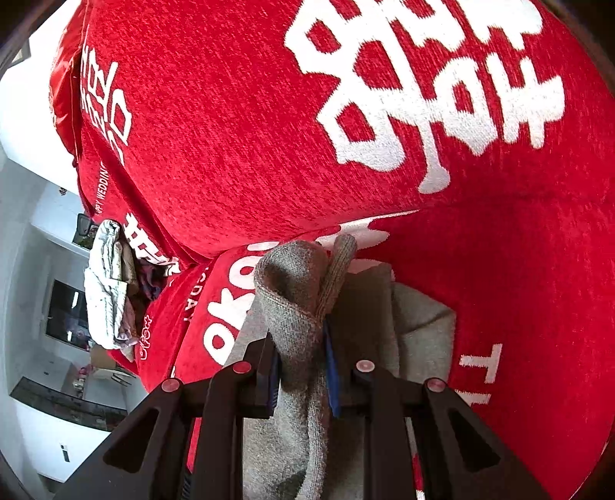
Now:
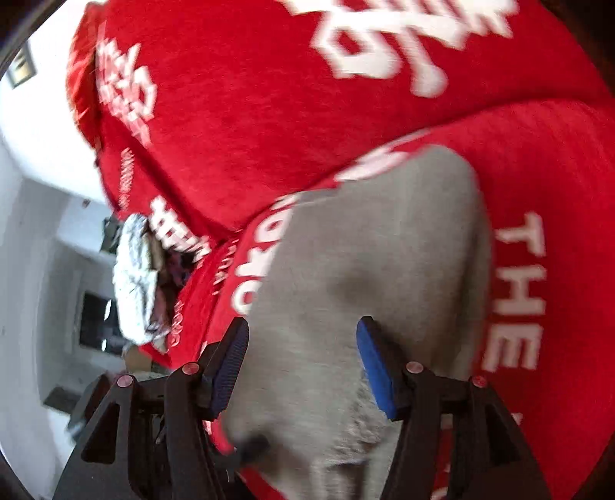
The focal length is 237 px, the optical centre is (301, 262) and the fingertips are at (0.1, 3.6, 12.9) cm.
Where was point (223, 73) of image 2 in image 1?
[205, 122]
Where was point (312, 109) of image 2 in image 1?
[297, 186]
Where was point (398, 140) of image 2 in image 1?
[384, 217]
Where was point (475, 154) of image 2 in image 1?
[461, 244]
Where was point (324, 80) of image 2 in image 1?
[317, 160]
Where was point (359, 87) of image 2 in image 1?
[354, 175]
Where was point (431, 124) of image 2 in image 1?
[424, 208]
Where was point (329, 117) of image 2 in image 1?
[315, 196]
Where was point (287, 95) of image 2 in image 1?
[272, 166]
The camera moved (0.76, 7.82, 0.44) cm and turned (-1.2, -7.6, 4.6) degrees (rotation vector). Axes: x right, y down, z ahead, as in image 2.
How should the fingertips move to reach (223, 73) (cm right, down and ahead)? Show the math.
Same point in image 1: (205, 122)
Lens distortion: too large to triangulate
Depth by eye ~ 18.8 cm
Right of the camera ~ -8.6 cm
Down from the camera ~ -20.9 cm
From the fingertips = (right, down, depth) - fingertips = (-8.6, -20.9, 18.8) - (0.1, 3.6, 12.9) = (-8.7, -24.5, 5.9) cm
Between the fingers? no
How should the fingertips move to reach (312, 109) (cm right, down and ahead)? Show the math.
Same point in image 1: (297, 186)
Lens distortion: too large to triangulate
Depth by eye ~ 20.2 cm
Right of the camera ~ 1.1 cm
Down from the camera ~ -15.4 cm
From the fingertips = (right, down, depth) - fingertips = (1.1, -15.4, 20.2) - (0.1, 3.6, 12.9) = (1.0, -19.0, 7.3) cm
Between the fingers? no
